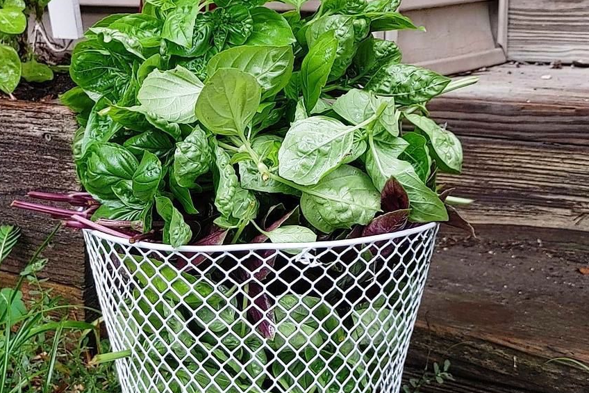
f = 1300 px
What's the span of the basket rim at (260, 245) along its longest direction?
In real life, the basket rim at (260, 245) is about 24.6 centimeters long.
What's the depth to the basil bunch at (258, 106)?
The basil bunch at (258, 106) has a depth from the camera of 91.0 centimeters.
